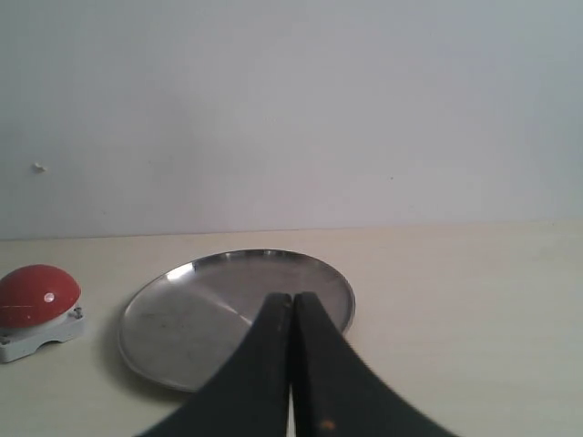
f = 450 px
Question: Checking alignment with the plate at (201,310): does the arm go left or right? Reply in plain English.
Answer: In this image, the plate at (201,310) sits on the gripper's left.

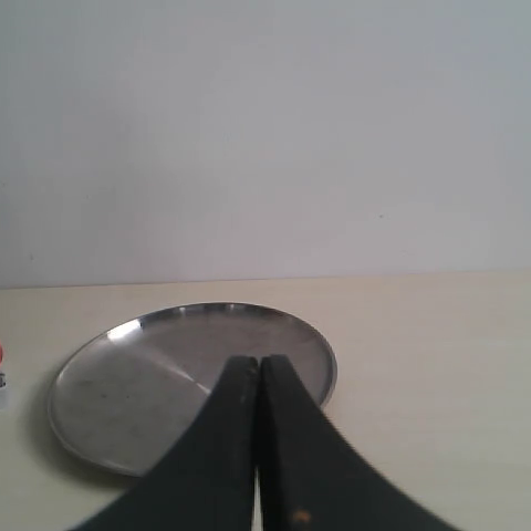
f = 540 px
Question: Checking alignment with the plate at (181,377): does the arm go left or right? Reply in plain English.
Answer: In this image, the plate at (181,377) sits on the gripper's left.

